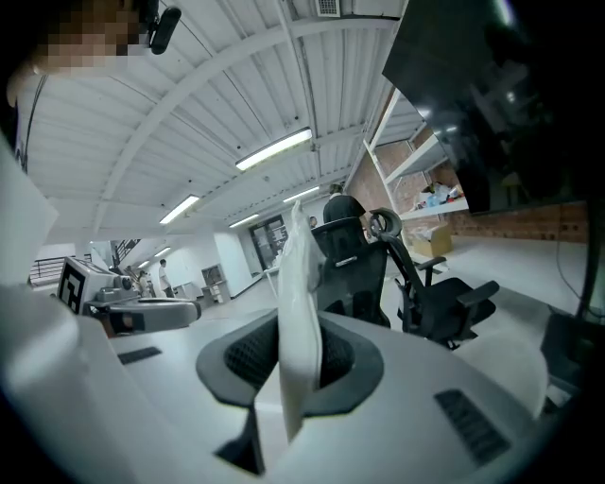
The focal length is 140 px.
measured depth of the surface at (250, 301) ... 11.8ft
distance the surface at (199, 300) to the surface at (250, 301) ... 7.0ft
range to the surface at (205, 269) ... 13.6ft
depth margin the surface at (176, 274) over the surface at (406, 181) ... 8.1ft
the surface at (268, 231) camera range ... 15.2ft
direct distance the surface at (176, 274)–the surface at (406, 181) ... 22.2ft
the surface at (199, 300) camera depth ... 13.6ft
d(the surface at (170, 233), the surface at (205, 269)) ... 5.2ft
